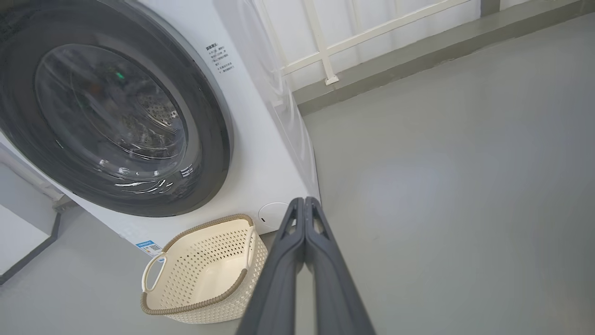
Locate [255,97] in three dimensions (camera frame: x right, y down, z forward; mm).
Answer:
(-74, -126, 415)

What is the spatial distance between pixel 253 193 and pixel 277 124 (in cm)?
18.8

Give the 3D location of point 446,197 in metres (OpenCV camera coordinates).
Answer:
(0.356, 0.074, 0.539)

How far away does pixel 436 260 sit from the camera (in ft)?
1.450

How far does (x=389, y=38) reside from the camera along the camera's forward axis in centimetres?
117.5

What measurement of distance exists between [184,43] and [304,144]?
42.0 cm

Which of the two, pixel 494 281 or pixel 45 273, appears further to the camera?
pixel 45 273

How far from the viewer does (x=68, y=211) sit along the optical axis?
4.732 ft

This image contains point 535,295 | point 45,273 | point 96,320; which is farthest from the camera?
point 45,273

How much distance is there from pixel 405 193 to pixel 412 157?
0.502 feet

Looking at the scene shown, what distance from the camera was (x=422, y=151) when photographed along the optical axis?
688 millimetres

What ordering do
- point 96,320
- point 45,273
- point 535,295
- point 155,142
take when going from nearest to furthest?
1. point 535,295
2. point 155,142
3. point 96,320
4. point 45,273

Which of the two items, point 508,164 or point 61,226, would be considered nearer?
point 508,164

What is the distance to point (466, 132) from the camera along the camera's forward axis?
2.216ft

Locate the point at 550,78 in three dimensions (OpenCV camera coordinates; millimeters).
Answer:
(834, -290, 706)

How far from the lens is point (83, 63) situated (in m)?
0.379

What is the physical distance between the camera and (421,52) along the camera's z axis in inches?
43.56

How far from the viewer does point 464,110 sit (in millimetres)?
759

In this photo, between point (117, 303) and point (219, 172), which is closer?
point (219, 172)

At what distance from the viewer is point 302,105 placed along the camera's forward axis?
44.48 inches

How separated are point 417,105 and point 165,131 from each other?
88.0cm

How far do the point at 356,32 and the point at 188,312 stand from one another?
1250 mm

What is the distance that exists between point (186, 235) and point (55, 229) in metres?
1.294
